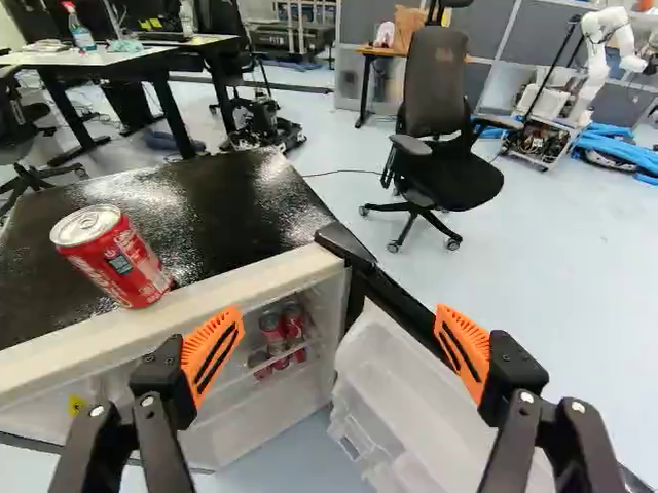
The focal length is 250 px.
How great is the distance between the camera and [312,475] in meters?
0.766

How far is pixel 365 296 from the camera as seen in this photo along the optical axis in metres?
0.338

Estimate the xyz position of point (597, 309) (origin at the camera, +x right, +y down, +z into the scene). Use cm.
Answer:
(136.8, 28.0, 125.3)

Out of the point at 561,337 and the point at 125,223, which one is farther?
the point at 561,337

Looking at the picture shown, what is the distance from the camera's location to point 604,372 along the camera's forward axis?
1.031 metres

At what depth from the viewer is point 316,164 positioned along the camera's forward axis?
2.174m

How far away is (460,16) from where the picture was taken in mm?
2458

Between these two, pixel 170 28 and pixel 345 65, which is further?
pixel 345 65

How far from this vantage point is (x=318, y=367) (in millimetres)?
799

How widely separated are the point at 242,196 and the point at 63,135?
11.021 ft

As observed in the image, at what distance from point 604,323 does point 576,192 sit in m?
1.421

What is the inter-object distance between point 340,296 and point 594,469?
33.0 centimetres

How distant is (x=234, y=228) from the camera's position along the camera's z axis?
0.368 meters

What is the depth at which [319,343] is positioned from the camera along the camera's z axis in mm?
697

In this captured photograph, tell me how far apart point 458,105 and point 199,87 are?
157.81 inches

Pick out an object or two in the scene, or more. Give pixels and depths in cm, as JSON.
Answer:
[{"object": "lone can", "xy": [114, 258], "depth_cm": 22.0}, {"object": "red cans", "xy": [272, 331], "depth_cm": 58.5}]

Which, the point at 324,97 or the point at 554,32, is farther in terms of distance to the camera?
the point at 324,97

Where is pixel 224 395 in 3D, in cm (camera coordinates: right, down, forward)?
(-30.5, 37.6, 65.6)
